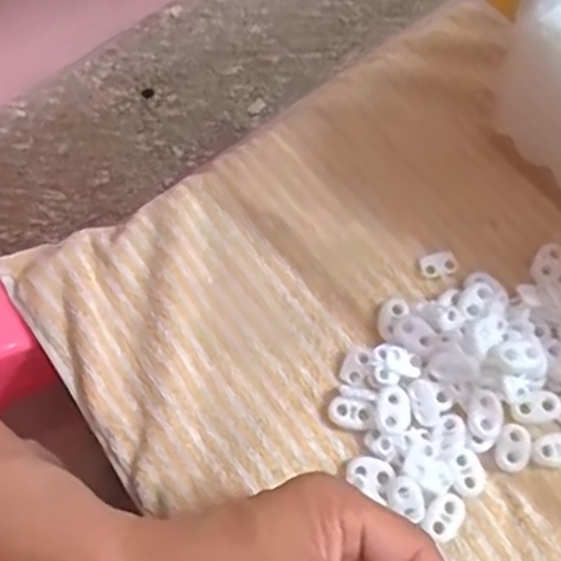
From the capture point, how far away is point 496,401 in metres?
0.325

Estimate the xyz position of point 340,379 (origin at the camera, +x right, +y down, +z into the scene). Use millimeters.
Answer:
(29, 48, 335)

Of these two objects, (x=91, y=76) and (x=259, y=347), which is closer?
(x=259, y=347)

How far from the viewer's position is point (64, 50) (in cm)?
132.1

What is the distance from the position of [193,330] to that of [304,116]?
0.436ft

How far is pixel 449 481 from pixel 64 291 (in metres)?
0.204

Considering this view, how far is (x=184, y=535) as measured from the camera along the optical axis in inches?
9.54

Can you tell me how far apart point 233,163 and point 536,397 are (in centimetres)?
19.0

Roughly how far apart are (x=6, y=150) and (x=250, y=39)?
1.248ft

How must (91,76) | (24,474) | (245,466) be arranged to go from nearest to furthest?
(24,474) → (245,466) → (91,76)

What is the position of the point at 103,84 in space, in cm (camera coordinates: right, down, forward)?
(-24.9, -27.6, 96.6)

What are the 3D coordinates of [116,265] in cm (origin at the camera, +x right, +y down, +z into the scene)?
(-8.3, -0.7, 34.7)

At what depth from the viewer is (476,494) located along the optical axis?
31.6 centimetres

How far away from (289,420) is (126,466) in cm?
8.0

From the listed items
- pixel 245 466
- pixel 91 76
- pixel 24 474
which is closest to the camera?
pixel 24 474

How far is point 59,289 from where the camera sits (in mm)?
342

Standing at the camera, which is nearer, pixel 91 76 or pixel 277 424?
pixel 277 424

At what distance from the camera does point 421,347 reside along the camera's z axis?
0.332 m

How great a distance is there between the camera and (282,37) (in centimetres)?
97.4

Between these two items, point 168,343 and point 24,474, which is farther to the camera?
point 168,343

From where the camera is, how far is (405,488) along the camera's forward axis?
310 millimetres

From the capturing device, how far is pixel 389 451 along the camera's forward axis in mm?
319

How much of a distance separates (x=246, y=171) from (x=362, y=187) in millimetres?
61
